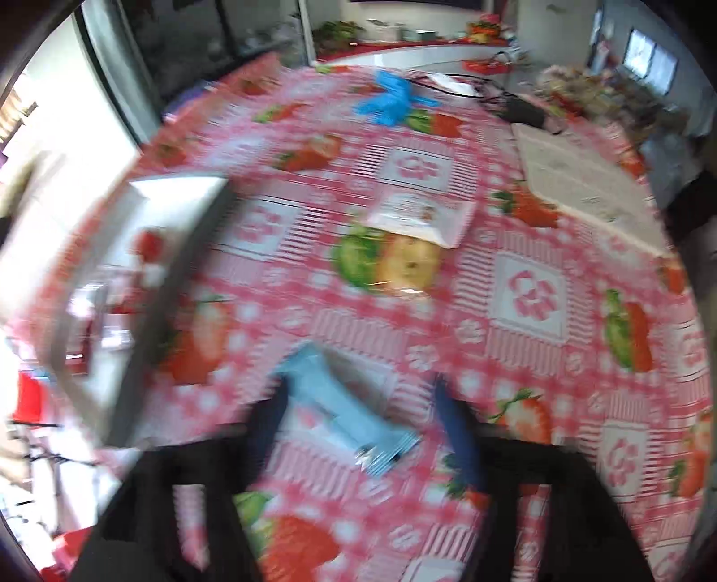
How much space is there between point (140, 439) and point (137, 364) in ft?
0.224

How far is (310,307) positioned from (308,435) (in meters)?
0.092

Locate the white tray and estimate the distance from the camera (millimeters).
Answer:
(134, 278), 216 millimeters

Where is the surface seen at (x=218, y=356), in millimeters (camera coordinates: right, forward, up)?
(-111, 192, -39)

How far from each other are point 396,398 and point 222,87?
59.5cm

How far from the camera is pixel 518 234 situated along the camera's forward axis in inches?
8.68

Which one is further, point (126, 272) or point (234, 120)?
point (234, 120)

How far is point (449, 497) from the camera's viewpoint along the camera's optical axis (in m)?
0.140

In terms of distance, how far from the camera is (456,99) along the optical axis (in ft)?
1.155

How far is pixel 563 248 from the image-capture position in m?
0.212

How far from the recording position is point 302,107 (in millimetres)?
361

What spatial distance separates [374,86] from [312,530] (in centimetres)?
60.2

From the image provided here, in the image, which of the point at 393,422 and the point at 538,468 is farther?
the point at 393,422

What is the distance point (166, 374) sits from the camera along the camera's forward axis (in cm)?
18.6

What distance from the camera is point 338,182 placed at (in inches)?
10.29

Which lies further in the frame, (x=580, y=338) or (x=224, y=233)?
(x=224, y=233)

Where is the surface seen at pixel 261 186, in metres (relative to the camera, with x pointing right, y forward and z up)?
(-0.110, 0.270, 0.133)

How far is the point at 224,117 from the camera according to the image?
37.7cm
